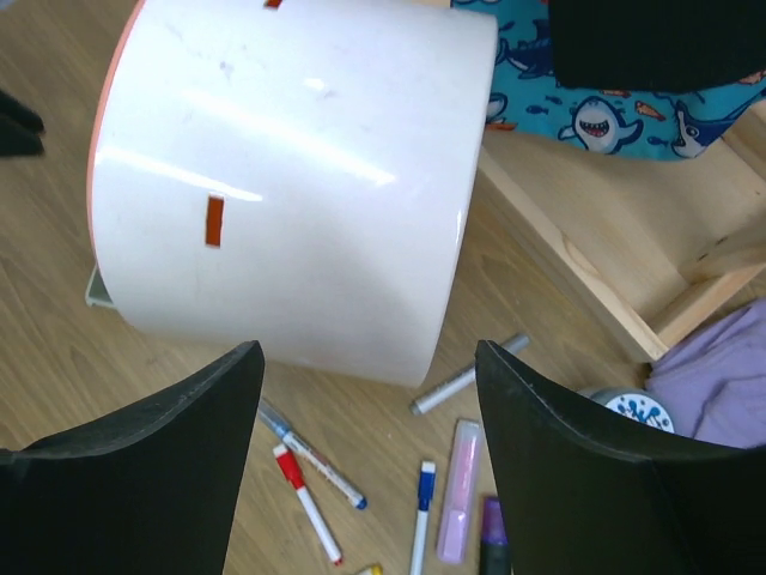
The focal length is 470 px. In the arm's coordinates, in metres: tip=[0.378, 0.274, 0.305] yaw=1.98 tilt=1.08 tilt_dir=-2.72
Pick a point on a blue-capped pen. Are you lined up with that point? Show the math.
Blue-capped pen: at (426, 485)
Spot straight below the gripper: (379, 366)
Gap right in the image ≈ 0.032 m
Gap up in the image ≈ -0.094 m
Image right, in the arm's axes = (cos(yaw), sin(yaw)) = (cos(1.98), sin(1.98)) = (-0.398, 0.917)
Image up, in the arm's axes = (-sin(yaw), cos(yaw)) = (-0.917, -0.398)
Move = gap right * image right + gap up * image up = 0.032 * (-0.398, 0.917) + (-0.094) * (-0.917, -0.398) = (0.073, 0.067) m
Target = tip + move = (0.378, 0.274) + (0.073, 0.067) = (0.451, 0.341) m
Length of the move = sqrt(0.073^2 + 0.067^2) = 0.099 m
Lined up (within 0.02 m)? 0.099 >= 0.02, so no
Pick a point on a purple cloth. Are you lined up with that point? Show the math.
Purple cloth: at (709, 380)
Spot straight below the gripper: (379, 366)
Gap right in the image ≈ 0.270 m
Gap up in the image ≈ -0.008 m
Image right, in the arm's axes = (cos(yaw), sin(yaw)) = (cos(1.98), sin(1.98)) = (-0.398, 0.917)
Image up, in the arm's axes = (-sin(yaw), cos(yaw)) = (-0.917, -0.398)
Move = gap right * image right + gap up * image up = 0.270 * (-0.398, 0.917) + (-0.008) * (-0.917, -0.398) = (-0.100, 0.251) m
Target = tip + move = (0.378, 0.274) + (-0.100, 0.251) = (0.278, 0.525) m
Length of the move = sqrt((-0.100)^2 + 0.251^2) = 0.270 m
Lined up (within 0.02 m)? 0.270 >= 0.02, so no
